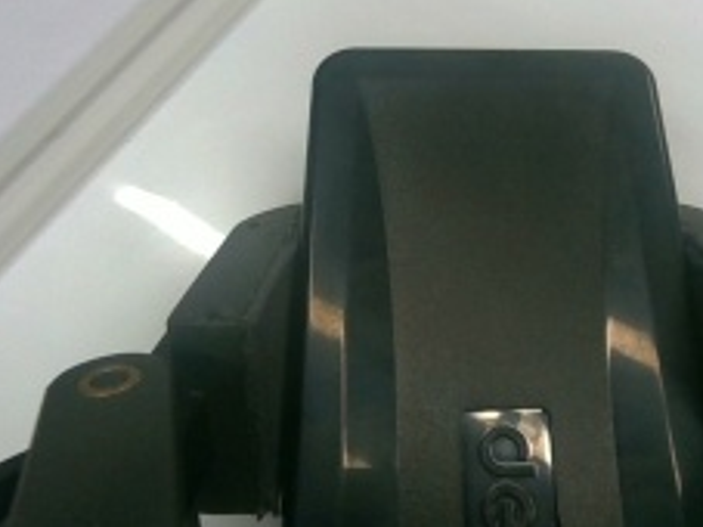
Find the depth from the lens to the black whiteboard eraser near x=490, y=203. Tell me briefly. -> Depth: 3.2 inches.
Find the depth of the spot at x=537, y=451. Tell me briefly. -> The depth is 2.7 inches.
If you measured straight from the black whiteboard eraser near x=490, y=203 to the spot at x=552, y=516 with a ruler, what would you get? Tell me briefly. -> Roughly 1.4 inches.
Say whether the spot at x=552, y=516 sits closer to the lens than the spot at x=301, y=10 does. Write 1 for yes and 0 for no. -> 1
